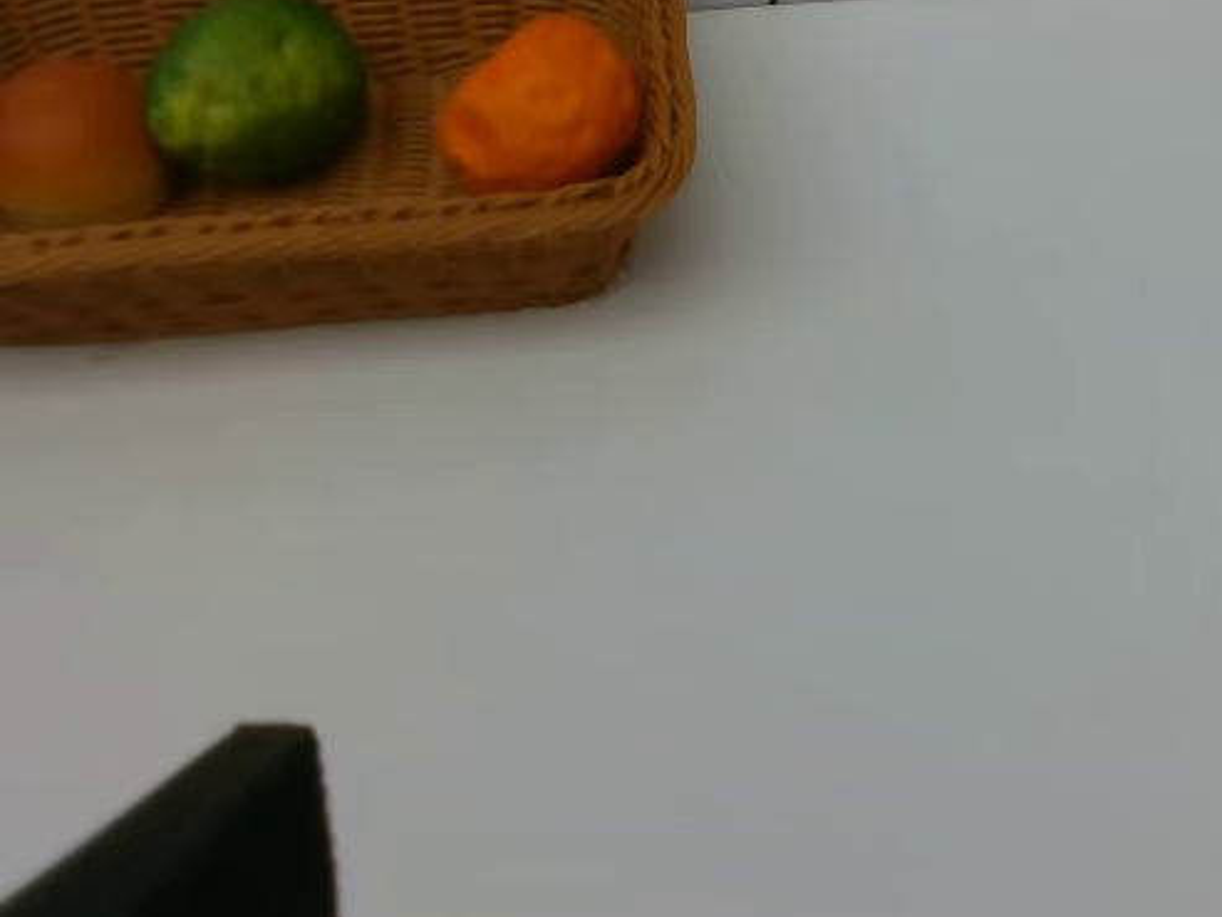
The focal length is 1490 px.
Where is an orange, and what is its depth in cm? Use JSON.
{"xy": [541, 117], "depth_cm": 51.4}
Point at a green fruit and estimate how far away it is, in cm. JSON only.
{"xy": [256, 97], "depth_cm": 55.2}
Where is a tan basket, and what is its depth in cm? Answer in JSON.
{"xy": [382, 236], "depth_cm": 48.5}
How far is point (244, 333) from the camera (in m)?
0.55
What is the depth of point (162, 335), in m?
0.55
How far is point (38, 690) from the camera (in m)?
0.45
